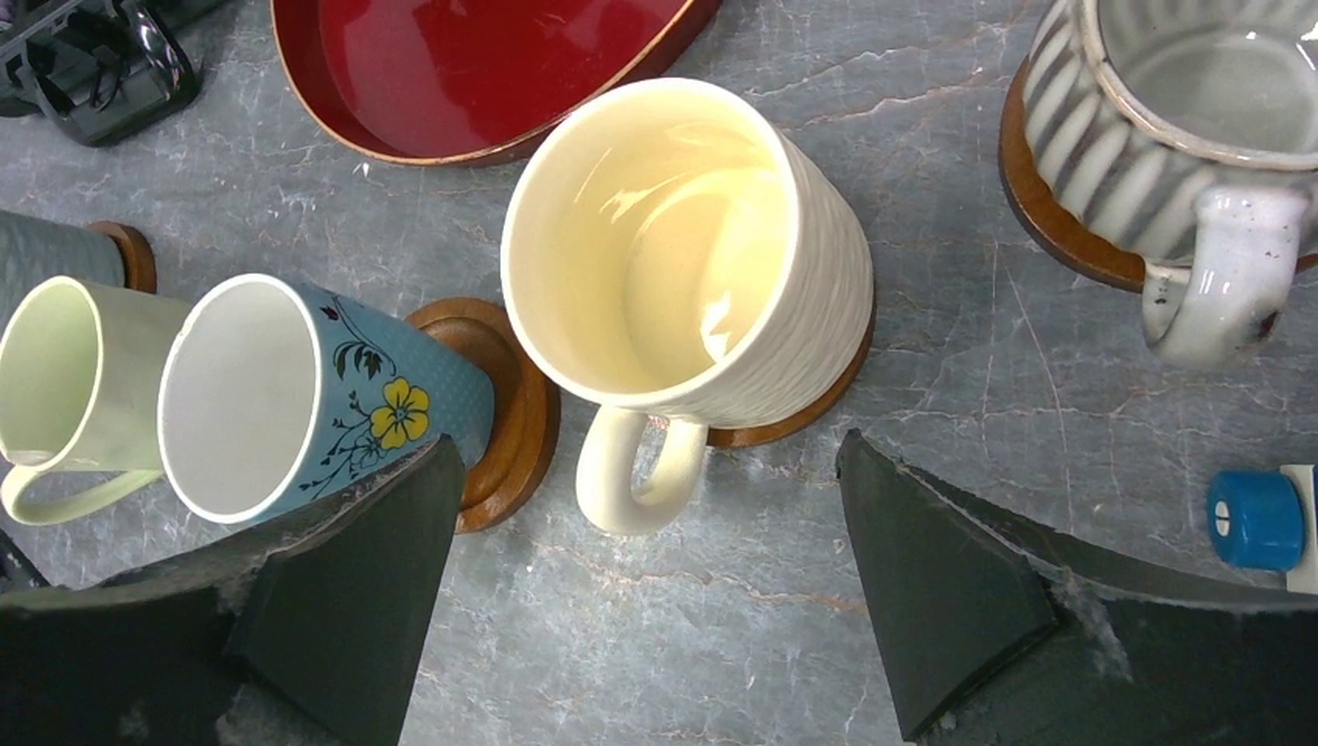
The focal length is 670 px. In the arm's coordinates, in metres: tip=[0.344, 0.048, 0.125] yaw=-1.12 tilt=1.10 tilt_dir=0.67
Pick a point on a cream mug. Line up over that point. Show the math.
Cream mug: pixel (689, 275)
Spot straight below the gripper: (771, 465)
Offset right in the picture ≈ -0.026 m
Offset up in the picture ≈ 0.073 m
Picture right, in the arm's axes = (cos(yaw), sin(yaw)) = (cos(-1.12), sin(-1.12)) = (0.436, -0.900)
Picture up, in the arm's axes = (-sin(yaw), cos(yaw)) = (0.900, 0.436)
Move = offset right × picture right + offset up × picture up = -0.026 × (0.436, -0.900) + 0.073 × (0.900, 0.436) = (0.054, 0.055) m
Goal = tip + move = (0.344, 0.048) + (0.054, 0.055) = (0.398, 0.103) m
Distance to move = √(0.054² + 0.055²) = 0.077 m
Lined up to begin with (within 0.02 m)? 0.077 ≥ 0.02, so no
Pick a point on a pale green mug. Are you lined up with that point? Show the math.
Pale green mug: pixel (108, 317)
Spot straight below the gripper: (771, 465)
Offset right in the picture ≈ -0.263 m
Offset up in the picture ≈ 0.063 m
Picture right, in the arm's axes = (cos(yaw), sin(yaw)) = (cos(-1.12), sin(-1.12)) = (0.436, -0.900)
Picture up, in the arm's axes = (-sin(yaw), cos(yaw)) = (0.900, 0.436)
Move = offset right × picture right + offset up × picture up = -0.263 × (0.436, -0.900) + 0.063 × (0.900, 0.436) = (-0.058, 0.264) m
Goal = tip + move = (0.344, 0.048) + (-0.058, 0.264) = (0.286, 0.312) m
Distance to move = √((-0.058)² + 0.264²) = 0.270 m
Lined up (within 0.02 m)? 0.270 ≥ 0.02, so no
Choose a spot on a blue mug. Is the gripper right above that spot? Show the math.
Blue mug: pixel (355, 387)
Spot straight below the gripper: (771, 465)
Offset right in the picture ≈ -0.108 m
Offset up in the picture ≈ 0.022 m
Picture right, in the arm's axes = (cos(yaw), sin(yaw)) = (cos(-1.12), sin(-1.12)) = (0.436, -0.900)
Picture up, in the arm's axes = (-sin(yaw), cos(yaw)) = (0.900, 0.436)
Move = offset right × picture right + offset up × picture up = -0.108 × (0.436, -0.900) + 0.022 × (0.900, 0.436) = (-0.027, 0.107) m
Goal = tip + move = (0.344, 0.048) + (-0.027, 0.107) = (0.317, 0.155) m
Distance to move = √((-0.027)² + 0.107²) = 0.110 m
Lined up (within 0.02 m)? 0.110 ≥ 0.02, so no
